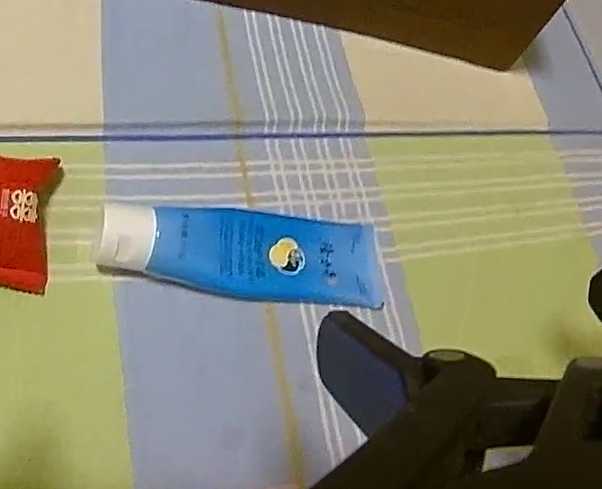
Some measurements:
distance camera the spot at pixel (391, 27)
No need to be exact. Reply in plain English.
It's 0.40 m away.
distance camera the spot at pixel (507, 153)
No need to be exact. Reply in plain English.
It's 0.41 m away.
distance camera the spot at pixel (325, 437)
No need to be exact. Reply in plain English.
It's 0.30 m away.
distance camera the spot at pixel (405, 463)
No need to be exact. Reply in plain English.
It's 0.08 m away.
